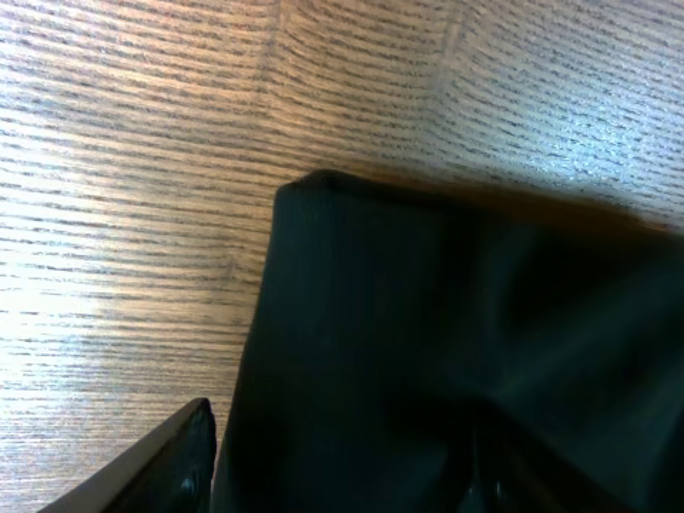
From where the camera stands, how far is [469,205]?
119 millimetres

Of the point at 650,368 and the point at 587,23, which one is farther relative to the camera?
the point at 650,368

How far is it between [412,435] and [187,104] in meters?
0.095

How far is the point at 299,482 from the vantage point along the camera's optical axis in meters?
0.119

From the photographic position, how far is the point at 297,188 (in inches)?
4.14

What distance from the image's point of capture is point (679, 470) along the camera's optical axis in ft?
0.575

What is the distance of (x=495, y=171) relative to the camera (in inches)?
4.57

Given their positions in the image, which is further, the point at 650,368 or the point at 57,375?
the point at 650,368

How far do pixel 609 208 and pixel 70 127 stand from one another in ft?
0.443

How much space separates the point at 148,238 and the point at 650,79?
0.128m

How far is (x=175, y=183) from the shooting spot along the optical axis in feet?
0.329

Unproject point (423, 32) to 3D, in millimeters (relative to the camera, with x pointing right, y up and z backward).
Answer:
(17, 48, -98)

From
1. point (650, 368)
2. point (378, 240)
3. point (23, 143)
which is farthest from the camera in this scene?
point (650, 368)

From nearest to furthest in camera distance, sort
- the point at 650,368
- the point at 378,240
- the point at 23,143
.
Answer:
the point at 23,143, the point at 378,240, the point at 650,368

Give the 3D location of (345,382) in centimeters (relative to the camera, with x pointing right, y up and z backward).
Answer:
(0.1, -3.2, -11.8)

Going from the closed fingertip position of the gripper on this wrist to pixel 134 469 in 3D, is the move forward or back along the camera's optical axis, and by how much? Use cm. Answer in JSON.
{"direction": "back", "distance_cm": 3.1}

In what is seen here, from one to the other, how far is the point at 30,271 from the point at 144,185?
0.032 m

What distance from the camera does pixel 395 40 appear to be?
9.7cm

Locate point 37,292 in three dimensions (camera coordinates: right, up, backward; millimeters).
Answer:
(-69, -8, -104)

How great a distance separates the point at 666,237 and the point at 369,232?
9.6 centimetres

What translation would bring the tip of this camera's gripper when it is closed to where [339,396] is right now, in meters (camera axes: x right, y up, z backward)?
(-0.001, -0.002, -0.023)

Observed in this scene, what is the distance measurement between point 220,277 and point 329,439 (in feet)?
0.164

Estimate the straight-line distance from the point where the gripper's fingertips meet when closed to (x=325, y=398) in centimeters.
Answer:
2.3

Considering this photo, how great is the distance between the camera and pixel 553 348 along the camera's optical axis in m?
0.131

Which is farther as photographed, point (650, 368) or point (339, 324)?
point (650, 368)

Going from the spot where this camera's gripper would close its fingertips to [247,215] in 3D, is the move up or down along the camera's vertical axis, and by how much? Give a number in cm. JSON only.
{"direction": "up", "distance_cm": 4.3}

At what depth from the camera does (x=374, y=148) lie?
107 millimetres
